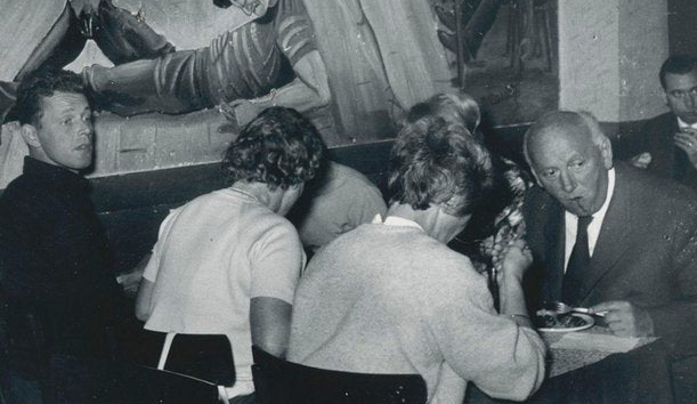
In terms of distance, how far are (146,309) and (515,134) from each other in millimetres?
3758

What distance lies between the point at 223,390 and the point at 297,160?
2.47 feet

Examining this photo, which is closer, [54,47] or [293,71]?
[54,47]

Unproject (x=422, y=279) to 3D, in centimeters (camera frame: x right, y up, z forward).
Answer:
(16, -16, 165)

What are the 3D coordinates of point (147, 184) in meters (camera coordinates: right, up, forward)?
(-1.11, 0.10, 4.30)

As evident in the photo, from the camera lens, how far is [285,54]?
4.70 meters

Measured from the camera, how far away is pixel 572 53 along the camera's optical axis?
19.0 feet

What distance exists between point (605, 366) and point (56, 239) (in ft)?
6.08

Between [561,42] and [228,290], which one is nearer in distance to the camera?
[228,290]

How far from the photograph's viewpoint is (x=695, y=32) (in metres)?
5.59

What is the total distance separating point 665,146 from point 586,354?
327cm

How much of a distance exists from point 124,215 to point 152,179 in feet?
0.82

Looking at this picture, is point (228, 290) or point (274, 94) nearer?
point (228, 290)

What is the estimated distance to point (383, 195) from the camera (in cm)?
417

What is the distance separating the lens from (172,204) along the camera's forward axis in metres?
4.38

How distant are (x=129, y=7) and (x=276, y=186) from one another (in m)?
2.21

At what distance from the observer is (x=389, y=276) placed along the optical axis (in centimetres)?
168

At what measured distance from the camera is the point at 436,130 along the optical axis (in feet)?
6.43

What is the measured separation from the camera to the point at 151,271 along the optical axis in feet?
8.19

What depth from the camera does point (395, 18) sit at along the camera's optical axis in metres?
5.15

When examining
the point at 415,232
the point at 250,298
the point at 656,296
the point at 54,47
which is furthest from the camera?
the point at 54,47

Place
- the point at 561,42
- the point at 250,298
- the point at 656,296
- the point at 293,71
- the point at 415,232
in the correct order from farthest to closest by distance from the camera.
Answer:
the point at 561,42
the point at 293,71
the point at 656,296
the point at 250,298
the point at 415,232

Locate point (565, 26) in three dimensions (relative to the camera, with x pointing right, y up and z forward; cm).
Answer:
(162, 131, 575)
